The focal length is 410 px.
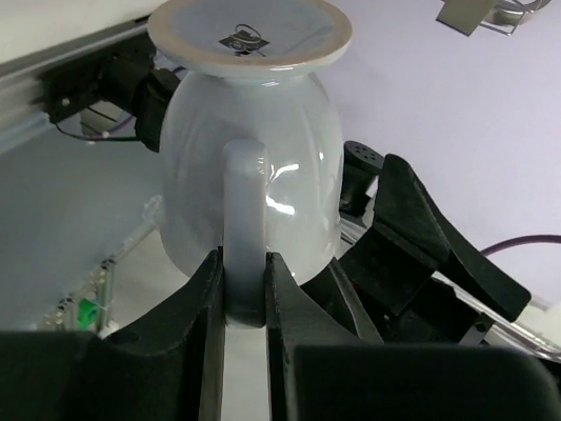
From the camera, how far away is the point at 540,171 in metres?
0.71

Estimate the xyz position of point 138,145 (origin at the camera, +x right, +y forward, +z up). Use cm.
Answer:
(-25.7, 73.5, 11.7)

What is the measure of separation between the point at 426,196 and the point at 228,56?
0.484 feet

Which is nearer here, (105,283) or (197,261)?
(197,261)

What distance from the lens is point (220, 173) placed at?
0.14 metres

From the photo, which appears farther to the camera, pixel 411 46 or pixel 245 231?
pixel 411 46

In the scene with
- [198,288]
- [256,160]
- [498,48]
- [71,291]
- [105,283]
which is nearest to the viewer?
[198,288]

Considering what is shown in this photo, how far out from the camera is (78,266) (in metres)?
0.77

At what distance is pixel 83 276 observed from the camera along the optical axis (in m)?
0.82

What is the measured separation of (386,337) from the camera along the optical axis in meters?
0.25

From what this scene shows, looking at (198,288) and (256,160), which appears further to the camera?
(256,160)

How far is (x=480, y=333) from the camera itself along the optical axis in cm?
25.4

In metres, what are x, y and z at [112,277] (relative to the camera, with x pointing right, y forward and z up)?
(-0.378, 0.908, -0.150)

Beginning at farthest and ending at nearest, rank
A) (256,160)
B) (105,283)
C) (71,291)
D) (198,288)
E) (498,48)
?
(105,283) → (71,291) → (498,48) → (256,160) → (198,288)

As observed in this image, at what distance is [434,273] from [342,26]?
18.4 centimetres

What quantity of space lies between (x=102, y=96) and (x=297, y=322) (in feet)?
1.75

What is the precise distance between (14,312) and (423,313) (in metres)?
0.66

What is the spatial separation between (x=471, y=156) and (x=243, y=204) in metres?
0.70

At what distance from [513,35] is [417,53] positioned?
131 mm

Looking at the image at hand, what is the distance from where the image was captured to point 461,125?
0.70 m

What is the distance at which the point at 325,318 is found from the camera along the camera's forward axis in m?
0.09

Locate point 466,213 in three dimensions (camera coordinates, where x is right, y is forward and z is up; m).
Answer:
(0.359, 0.806, -0.005)

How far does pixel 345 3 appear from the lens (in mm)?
643
